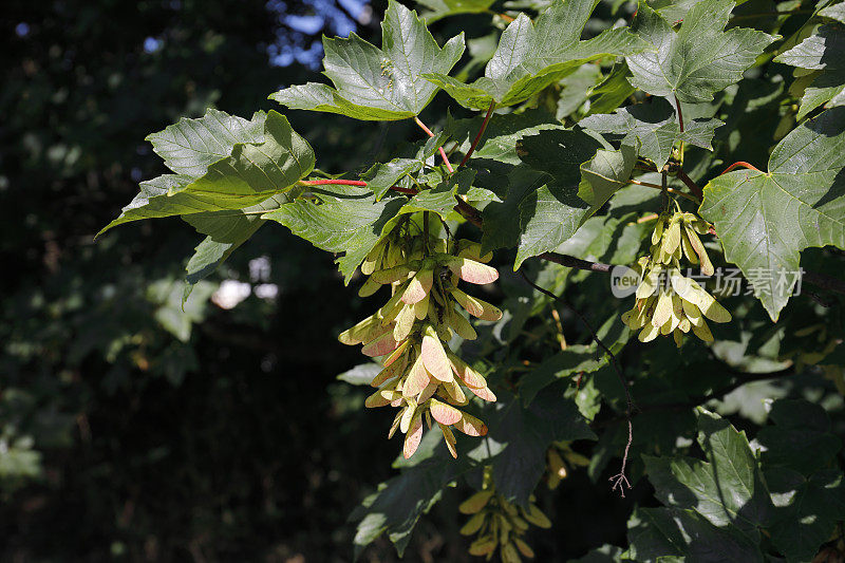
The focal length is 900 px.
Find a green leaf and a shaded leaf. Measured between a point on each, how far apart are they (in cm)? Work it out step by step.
Green leaf: pixel (227, 179), depth ≈ 47.8 cm
Shaded leaf: pixel (653, 129), depth ≈ 52.1 cm
Difference in the image plane ≈ 23.9 cm
Depth difference = 52.1 - 47.8 = 4.3 cm
Distance = sqrt(difference in the image plane^2 + depth difference^2) = sqrt(23.9^2 + 4.3^2) = 24.3 cm
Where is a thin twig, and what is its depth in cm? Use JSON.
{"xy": [619, 373], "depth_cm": 62.1}
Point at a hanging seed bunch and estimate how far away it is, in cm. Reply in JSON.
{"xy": [424, 333], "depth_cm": 50.0}
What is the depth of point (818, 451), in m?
0.68
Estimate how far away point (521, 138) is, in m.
0.52
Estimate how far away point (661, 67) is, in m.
0.54
